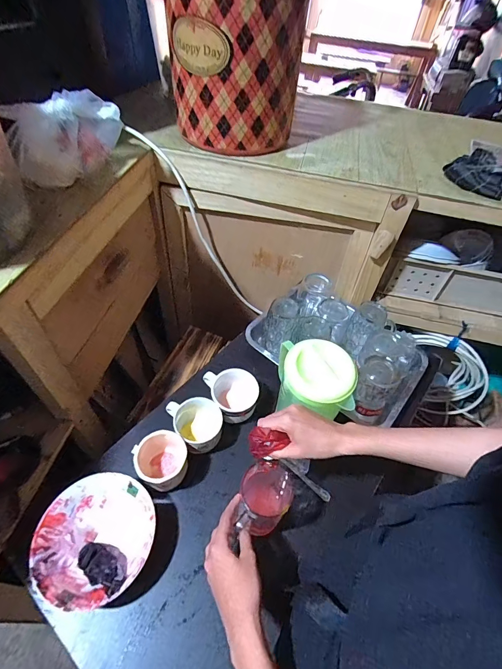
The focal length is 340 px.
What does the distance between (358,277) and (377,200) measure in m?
0.234

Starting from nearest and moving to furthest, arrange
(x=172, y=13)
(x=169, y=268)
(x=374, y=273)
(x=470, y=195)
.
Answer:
(x=172, y=13), (x=470, y=195), (x=374, y=273), (x=169, y=268)

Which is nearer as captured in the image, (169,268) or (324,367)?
(324,367)

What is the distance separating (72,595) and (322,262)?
0.802m

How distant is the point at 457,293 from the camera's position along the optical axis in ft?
3.116

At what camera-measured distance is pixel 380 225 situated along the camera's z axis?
74.9 centimetres

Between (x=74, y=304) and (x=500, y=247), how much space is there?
1134 millimetres

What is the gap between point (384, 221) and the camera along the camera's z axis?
0.744 meters

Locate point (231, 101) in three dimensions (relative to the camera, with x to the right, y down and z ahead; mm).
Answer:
(-40, -478, 661)

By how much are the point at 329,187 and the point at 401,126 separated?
1.603ft

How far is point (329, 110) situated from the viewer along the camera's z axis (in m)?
0.992

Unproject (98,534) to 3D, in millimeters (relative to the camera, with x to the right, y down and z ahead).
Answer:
(-225, 293, 540)

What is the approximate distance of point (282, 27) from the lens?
1.955ft

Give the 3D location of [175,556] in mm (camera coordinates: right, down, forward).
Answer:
(-109, 321, 533)

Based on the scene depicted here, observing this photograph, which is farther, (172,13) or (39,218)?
(172,13)

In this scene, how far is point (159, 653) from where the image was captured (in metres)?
0.477

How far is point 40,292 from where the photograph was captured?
52.4 centimetres

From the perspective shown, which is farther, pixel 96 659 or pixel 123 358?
pixel 123 358

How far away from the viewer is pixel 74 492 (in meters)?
0.538

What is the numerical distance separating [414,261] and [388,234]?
0.533 feet

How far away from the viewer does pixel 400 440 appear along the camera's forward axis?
44.4 cm

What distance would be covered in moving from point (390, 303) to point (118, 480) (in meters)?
0.786

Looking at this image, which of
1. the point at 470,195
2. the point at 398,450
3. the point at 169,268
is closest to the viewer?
the point at 398,450
